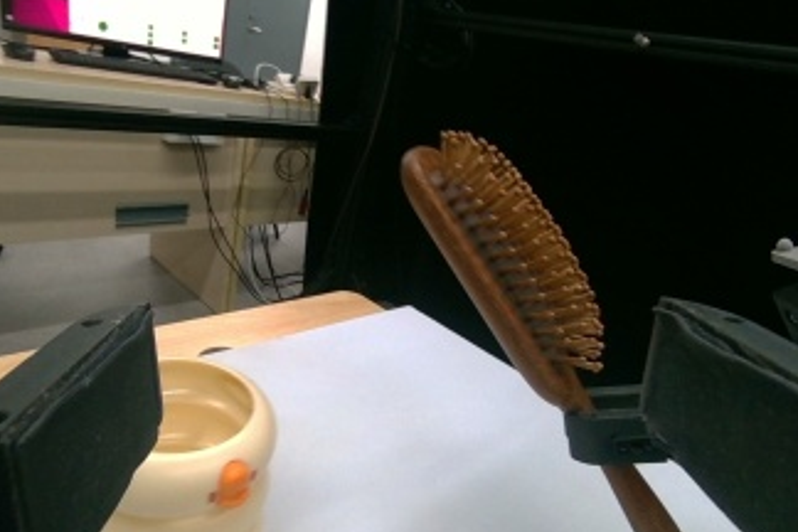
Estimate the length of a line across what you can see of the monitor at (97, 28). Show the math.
True size ~ 59.8 cm
Edge pixels: (6, 28), (222, 28)
Size in the image = 222 - 6 = 216 px
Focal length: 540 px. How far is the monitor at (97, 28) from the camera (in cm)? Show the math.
Distance from the camera = focal length * true size / size in the image = 540 * 59.8 / 216 = 149.5 cm
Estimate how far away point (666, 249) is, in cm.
111.1
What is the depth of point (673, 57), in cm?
99.9
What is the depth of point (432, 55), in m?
1.422
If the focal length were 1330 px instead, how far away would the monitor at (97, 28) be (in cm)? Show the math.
Distance from the camera = focal length * true size / size in the image = 1330 * 59.8 / 216 = 368.2 cm
